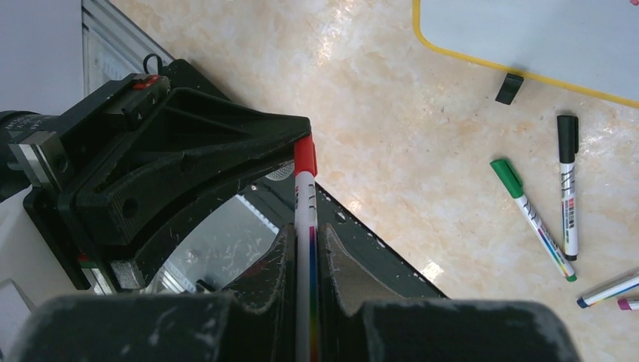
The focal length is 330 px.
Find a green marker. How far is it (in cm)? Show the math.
Position in the image: (502, 166)
Endpoints: (498, 160), (575, 279)
Size in pixels = sqrt((575 - 498)^2 + (279 - 160)^2) = 142 px
Physical size: about 14.0 cm
Distance from the camera = focal length * physical size / size in pixels = 330 * 14.0 / 142 = 32.5 cm
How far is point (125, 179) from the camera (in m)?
0.116
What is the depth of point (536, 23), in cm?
21.0
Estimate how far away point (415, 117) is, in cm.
33.7
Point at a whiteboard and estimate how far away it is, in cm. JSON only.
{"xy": [567, 41], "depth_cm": 21.0}
